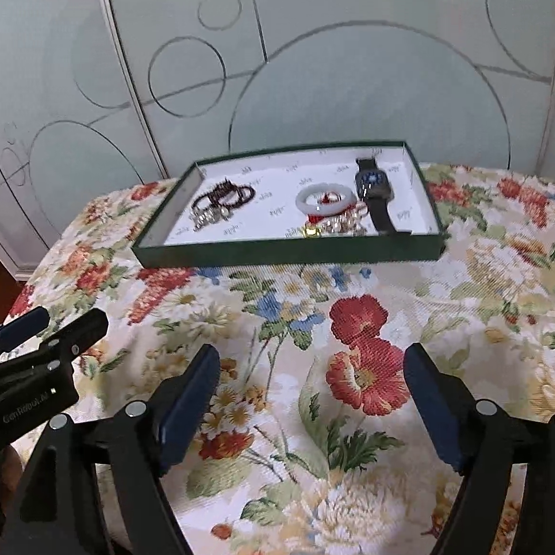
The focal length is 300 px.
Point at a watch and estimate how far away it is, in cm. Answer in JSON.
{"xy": [373, 185], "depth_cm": 32.7}
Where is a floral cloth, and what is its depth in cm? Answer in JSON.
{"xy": [311, 477], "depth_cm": 15.6}
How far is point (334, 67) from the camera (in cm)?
34.7
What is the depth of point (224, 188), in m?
0.384
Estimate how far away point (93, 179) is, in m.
0.532
